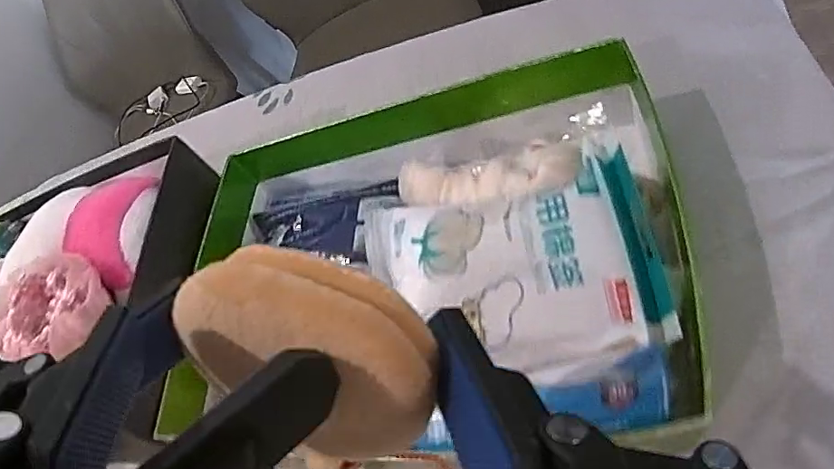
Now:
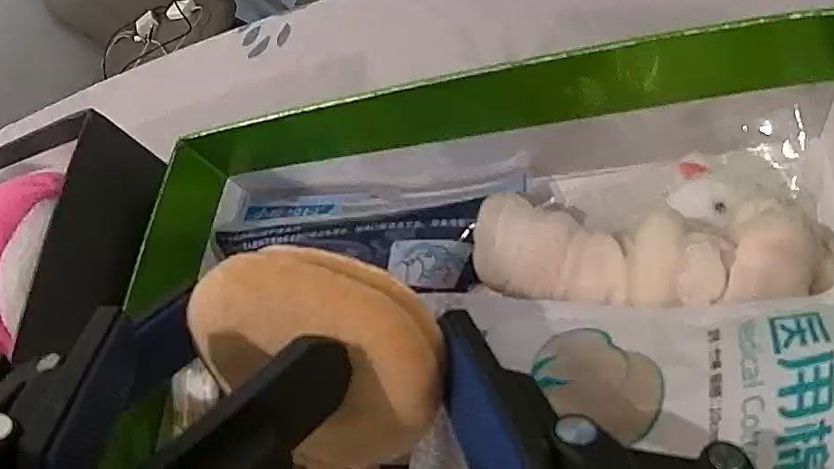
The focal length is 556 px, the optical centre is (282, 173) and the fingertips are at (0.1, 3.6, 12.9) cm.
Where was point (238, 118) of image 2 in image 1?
[267, 139]
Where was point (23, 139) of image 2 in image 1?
[112, 163]
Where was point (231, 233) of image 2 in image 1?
[263, 214]
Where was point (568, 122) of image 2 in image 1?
[466, 126]
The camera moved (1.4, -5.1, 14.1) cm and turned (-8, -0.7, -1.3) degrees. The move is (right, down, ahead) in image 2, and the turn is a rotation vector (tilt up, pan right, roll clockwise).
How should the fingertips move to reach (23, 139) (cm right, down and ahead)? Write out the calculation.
Same point in image 1: (112, 163)
Lens distortion: too large to triangulate
Depth ≈ 26.5 cm
Right of the camera ≈ -13.4 cm
Down from the camera ≈ -1.7 cm
Offset = (right, down, depth) - fingertips = (-13.4, -1.7, 26.5) - (0.1, 3.6, 12.9) = (-13.5, -5.3, 13.6) cm
Between the fingers? no
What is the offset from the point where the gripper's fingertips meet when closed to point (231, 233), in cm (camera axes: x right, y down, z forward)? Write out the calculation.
Same point in image 1: (263, 214)
Lens distortion: small
Without the rotation = (263, 214) rotated by (8, 0.7, 1.3) degrees = (270, 136)
Disparity in y = 136 - 233 = -97 px
Pixels from centre = 136 - 173 = -37 px
Depth = (focal length × move down - pixels from centre × move ahead) / disparity = (556 × (-5.1) - (-37) × 14.1) / (-97) = (-2835.6 - (-521.7)) / (-97) = -2313.9 / (-97) = 23.9 cm
Right of the camera = (x - centre x) × depth / focal length = (231 - 282) × 23.9 / 556 = -2.2 cm
Down from the camera = (y - centre y) × depth / focal length = (233 - 173) × 23.9 / 556 = 2.6 cm
Offset = (right, down, depth) - fingertips = (-2.2, 2.6, 23.9) - (0.1, 3.6, 12.9) = (-2.3, -1.0, 11.0) cm
Between the fingers? no
